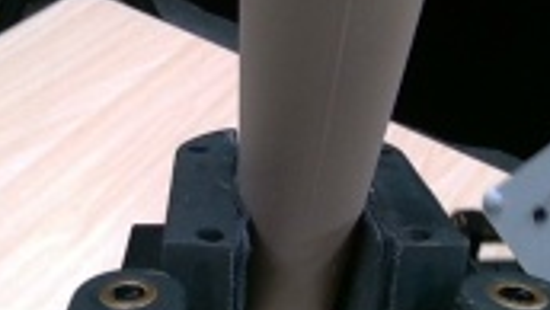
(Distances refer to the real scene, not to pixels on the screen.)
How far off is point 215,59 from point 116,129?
0.406ft

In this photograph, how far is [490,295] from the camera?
3.07 inches

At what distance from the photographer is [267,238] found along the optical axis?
9.1 centimetres

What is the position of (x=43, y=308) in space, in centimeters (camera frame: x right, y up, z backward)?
(-12.9, -8.6, -37.6)

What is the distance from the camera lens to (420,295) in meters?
0.084

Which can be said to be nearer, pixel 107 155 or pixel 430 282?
pixel 430 282

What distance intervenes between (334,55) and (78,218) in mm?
385

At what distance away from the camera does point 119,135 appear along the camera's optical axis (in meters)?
0.494

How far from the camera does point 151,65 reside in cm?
56.4

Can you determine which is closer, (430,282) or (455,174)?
(430,282)

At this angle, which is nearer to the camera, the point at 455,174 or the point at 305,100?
the point at 305,100

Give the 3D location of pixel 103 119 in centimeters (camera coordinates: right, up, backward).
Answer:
(-12.5, 2.5, -50.3)

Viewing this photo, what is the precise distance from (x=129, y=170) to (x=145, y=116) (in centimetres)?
6.1

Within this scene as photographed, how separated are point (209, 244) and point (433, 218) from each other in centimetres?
2.9

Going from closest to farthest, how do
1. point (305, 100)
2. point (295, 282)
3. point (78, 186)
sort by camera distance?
point (305, 100) → point (295, 282) → point (78, 186)

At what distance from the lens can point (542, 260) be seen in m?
0.202

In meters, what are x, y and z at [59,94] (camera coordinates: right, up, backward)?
(-0.163, 0.045, -0.518)

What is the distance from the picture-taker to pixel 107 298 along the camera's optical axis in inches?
2.89

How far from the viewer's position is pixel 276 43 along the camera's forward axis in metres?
0.072

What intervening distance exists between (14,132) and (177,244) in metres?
0.432

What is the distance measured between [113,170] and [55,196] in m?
0.044

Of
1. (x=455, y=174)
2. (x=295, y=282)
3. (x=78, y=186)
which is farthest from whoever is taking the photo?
(x=455, y=174)

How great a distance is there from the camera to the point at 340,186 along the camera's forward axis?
8.5cm
